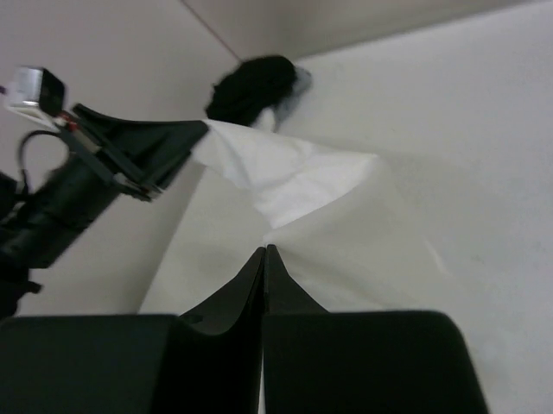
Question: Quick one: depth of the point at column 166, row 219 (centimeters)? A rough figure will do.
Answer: 85 cm

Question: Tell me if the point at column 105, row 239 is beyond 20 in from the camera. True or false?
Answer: True

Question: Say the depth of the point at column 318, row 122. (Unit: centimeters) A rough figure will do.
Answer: 63 cm

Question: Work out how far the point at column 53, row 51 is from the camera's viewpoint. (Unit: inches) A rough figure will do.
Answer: 25 in

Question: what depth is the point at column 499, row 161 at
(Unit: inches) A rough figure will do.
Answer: 16 in

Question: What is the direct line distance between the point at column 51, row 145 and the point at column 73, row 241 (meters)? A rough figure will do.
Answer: 0.43 m

